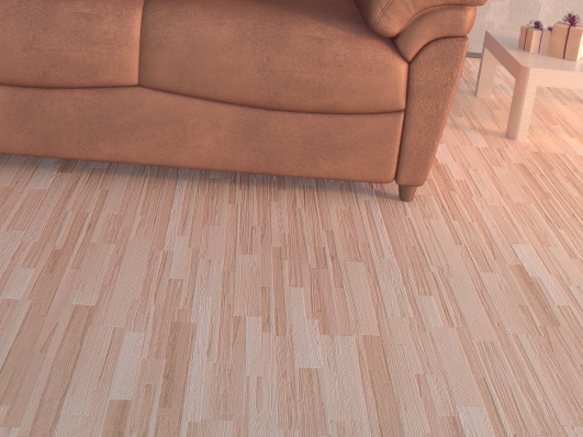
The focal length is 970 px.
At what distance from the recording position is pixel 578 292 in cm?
207

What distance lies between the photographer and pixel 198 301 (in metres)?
1.88

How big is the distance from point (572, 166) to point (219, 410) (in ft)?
5.50

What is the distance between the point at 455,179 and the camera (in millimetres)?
2655

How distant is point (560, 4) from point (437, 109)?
1.94 m

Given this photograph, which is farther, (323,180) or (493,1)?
(493,1)

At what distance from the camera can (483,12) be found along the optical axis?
4008 millimetres

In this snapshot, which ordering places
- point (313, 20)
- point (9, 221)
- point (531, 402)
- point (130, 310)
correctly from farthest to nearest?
point (313, 20) → point (9, 221) → point (130, 310) → point (531, 402)

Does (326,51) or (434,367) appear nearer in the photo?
(434,367)

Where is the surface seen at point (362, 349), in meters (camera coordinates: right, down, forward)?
(0.13, 0.24, 1.77)

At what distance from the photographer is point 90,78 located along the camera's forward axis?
2274 mm

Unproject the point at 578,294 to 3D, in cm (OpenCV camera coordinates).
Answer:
(61, 16, 206)

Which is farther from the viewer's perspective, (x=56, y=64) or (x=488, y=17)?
(x=488, y=17)

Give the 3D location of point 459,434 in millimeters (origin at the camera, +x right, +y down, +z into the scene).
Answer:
(269, 345, 1555)

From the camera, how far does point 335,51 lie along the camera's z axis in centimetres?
226

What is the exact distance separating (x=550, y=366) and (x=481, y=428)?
272mm

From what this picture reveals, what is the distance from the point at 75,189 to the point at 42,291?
52 cm

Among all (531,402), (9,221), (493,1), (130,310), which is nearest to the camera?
(531,402)

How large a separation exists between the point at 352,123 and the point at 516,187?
0.57m

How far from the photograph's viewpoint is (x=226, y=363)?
1686 mm

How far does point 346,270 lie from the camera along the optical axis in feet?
6.78

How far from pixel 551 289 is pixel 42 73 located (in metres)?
1.25

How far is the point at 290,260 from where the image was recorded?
208 centimetres
